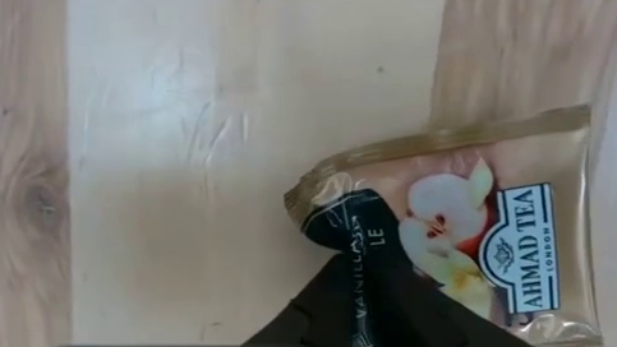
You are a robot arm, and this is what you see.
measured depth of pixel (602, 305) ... 9.3 centimetres
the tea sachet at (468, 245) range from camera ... 8.6 centimetres
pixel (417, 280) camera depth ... 8.2 centimetres
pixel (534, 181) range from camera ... 8.5 centimetres
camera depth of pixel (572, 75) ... 8.6 centimetres
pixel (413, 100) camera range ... 8.7 centimetres
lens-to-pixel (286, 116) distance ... 8.8 centimetres
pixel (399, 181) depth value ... 8.7 centimetres
